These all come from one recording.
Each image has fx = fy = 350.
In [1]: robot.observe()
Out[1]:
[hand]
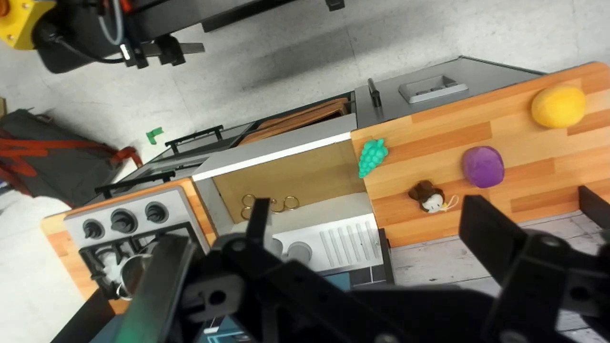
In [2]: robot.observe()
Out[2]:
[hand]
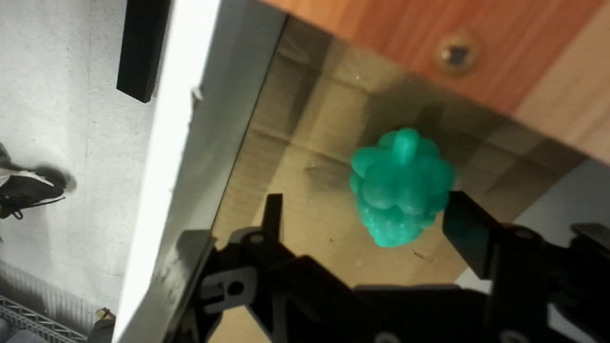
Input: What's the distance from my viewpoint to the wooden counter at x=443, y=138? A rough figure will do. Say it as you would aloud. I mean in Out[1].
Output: Fifty-nine centimetres.
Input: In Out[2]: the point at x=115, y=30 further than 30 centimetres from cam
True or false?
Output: True.
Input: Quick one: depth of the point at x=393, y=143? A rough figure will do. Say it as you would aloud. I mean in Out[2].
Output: Fifteen centimetres.
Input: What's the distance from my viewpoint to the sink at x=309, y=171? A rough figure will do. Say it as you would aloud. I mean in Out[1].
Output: Seventy-five centimetres.
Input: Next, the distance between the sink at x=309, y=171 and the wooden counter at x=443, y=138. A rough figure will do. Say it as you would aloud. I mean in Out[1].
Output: Twenty-eight centimetres.
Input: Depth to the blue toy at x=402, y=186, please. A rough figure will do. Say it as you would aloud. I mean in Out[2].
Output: Fifteen centimetres.
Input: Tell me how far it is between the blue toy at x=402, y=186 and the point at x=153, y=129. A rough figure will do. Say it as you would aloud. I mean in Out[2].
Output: Ten centimetres.
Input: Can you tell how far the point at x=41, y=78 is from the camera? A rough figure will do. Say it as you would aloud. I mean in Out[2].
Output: Eighty-one centimetres.
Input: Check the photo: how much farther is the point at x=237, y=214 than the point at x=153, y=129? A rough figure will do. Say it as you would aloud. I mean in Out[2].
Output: Ten centimetres.
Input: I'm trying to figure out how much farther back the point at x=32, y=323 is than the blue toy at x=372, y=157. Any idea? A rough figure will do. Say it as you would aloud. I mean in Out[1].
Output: One hundred eighteen centimetres.
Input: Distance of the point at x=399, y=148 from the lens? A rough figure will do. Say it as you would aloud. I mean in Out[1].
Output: Sixty-one centimetres.
